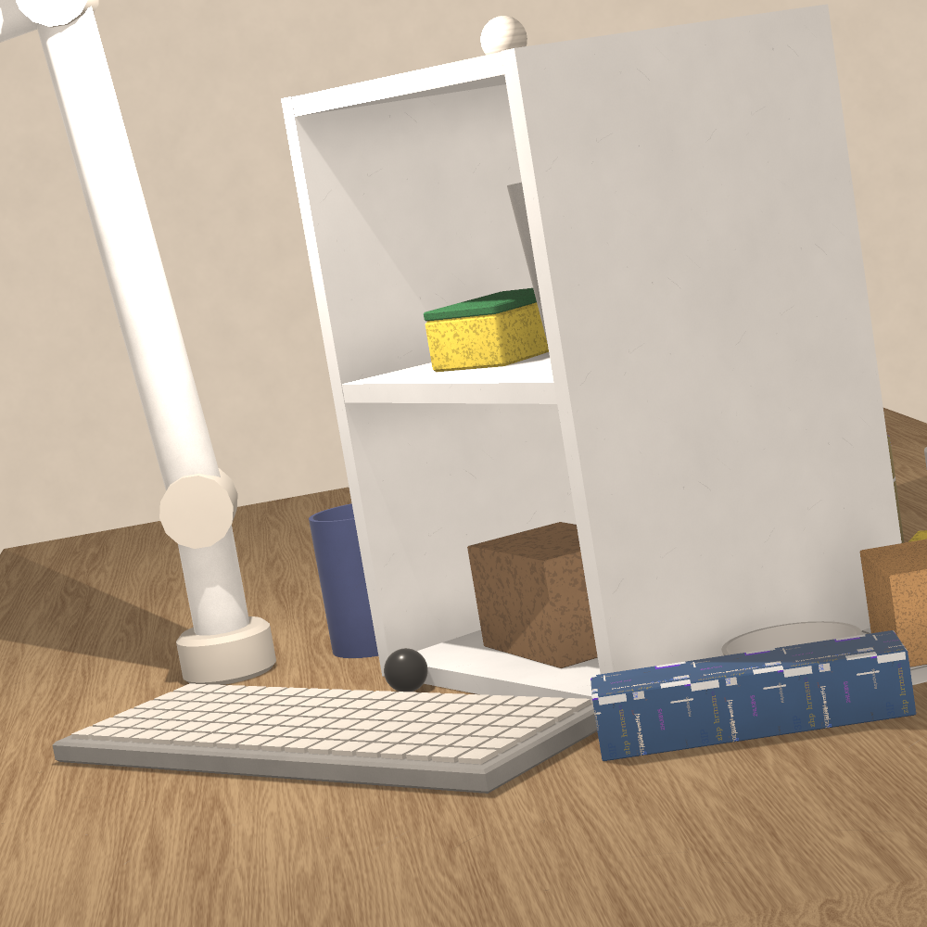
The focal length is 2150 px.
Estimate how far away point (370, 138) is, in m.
1.46
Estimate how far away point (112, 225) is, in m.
1.51
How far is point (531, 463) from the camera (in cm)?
154.9
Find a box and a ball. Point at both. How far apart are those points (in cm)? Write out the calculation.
Box: at (752, 695), depth ≈ 120.4 cm
Ball: at (502, 34), depth ≈ 145.2 cm
Difference across the image ≈ 44.1 cm
Depth difference = 145.2 − 120.4 = 24.8 cm
Distance = √(difference across the image² + depth difference²) = √(44.1² + 24.8²) = 50.6 cm
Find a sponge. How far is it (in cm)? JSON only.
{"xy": [486, 332], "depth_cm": 139.5}
